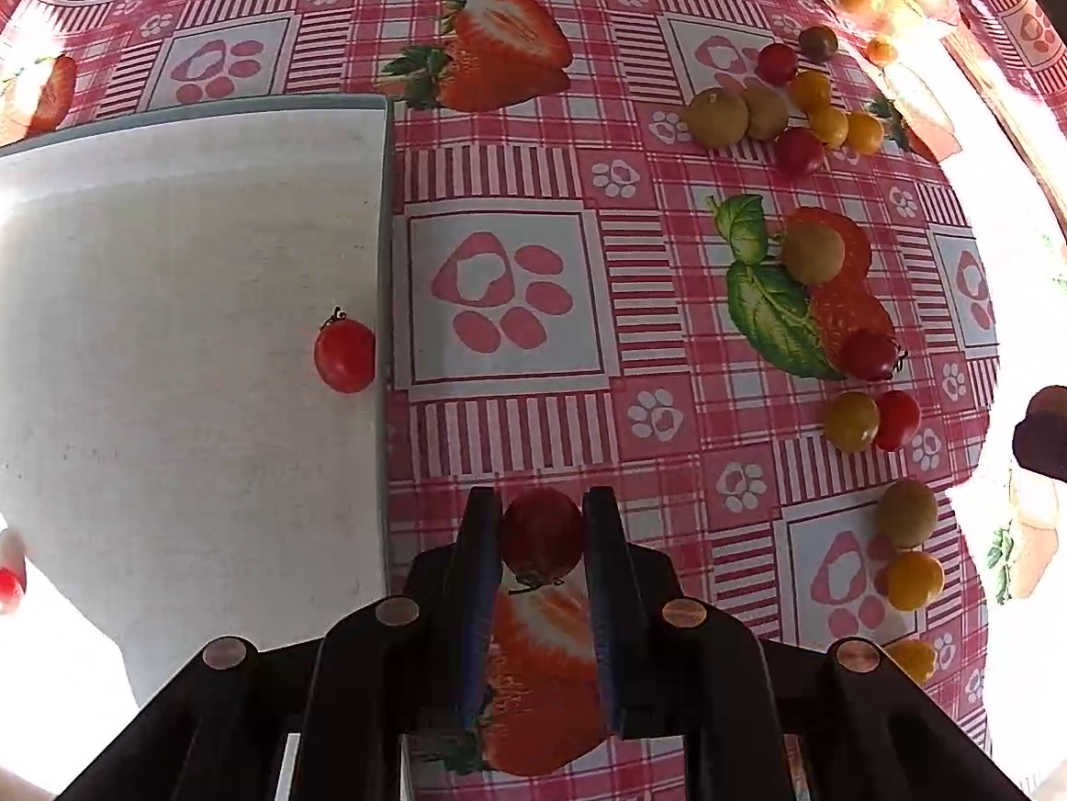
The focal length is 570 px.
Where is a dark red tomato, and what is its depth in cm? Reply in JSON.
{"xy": [345, 342], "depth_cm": 16.0}
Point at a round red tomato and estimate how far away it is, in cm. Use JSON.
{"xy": [896, 404], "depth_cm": 18.9}
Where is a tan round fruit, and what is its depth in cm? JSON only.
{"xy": [718, 118], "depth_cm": 20.6}
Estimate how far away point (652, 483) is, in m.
0.181
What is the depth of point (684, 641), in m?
0.072
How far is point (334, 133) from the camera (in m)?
0.180
